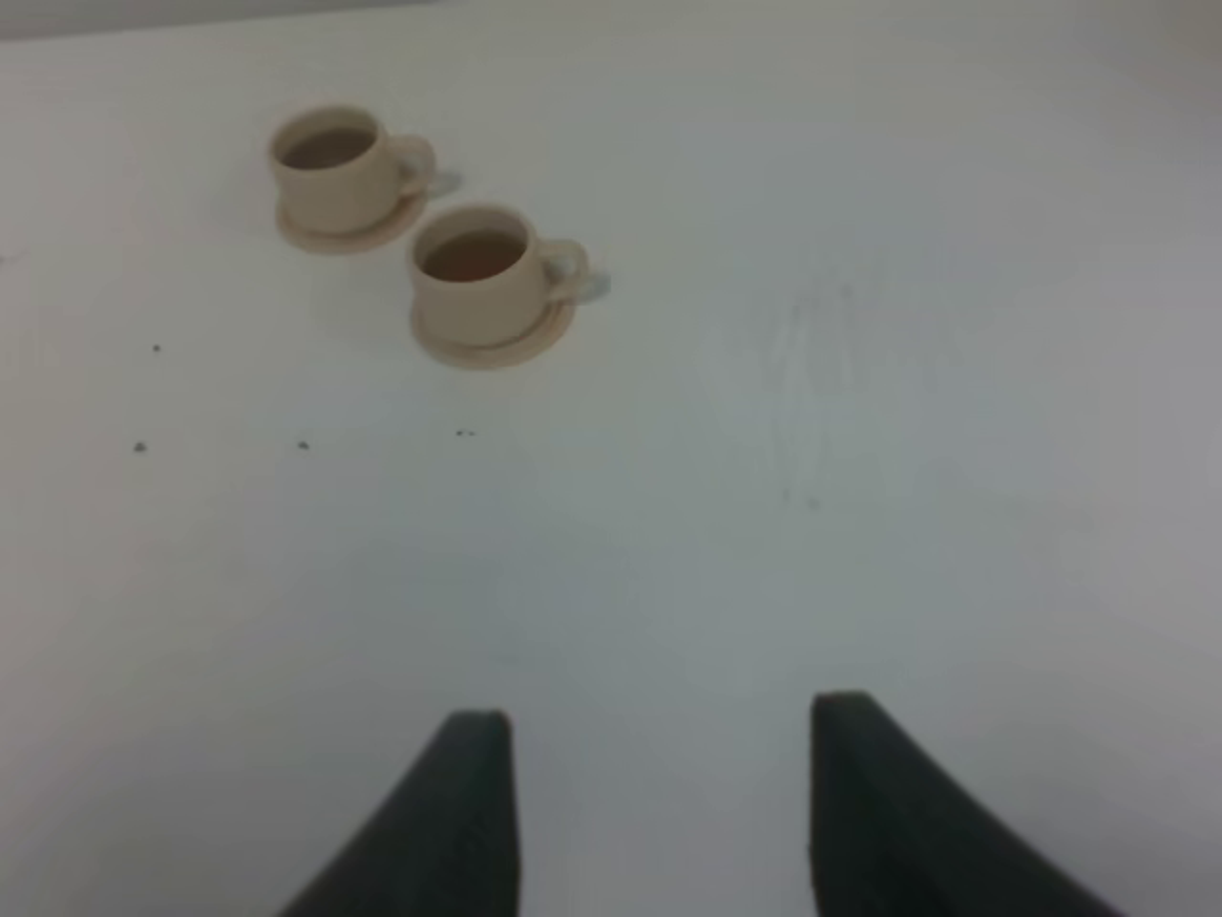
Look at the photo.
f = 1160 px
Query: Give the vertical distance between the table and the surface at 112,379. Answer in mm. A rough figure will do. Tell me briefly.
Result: It's 0 millimeters up.
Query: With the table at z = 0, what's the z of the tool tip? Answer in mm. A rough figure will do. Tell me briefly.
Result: The tips are 239 millimeters up.
